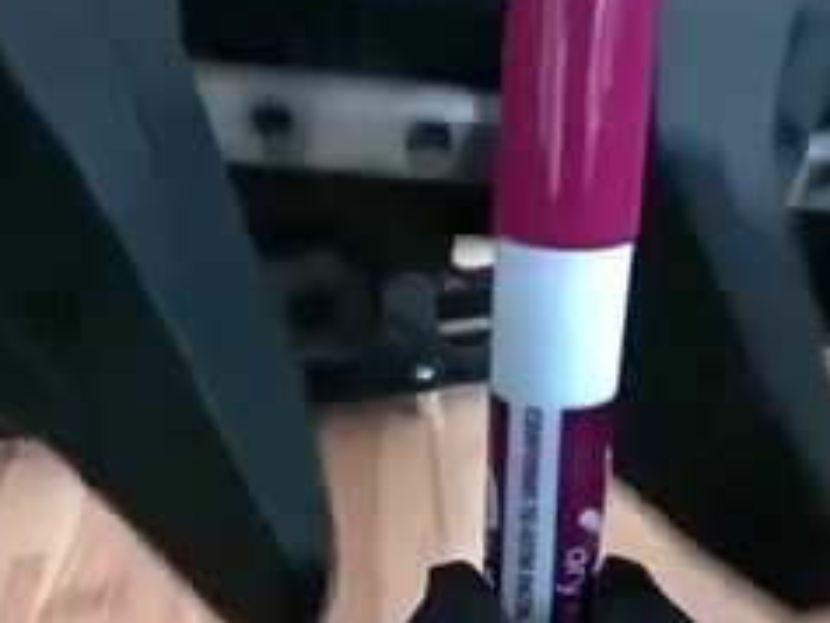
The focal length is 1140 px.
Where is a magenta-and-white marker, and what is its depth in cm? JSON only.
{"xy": [593, 82], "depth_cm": 8.5}
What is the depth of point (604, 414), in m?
0.096
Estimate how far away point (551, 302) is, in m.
0.091
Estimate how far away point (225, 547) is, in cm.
8.3
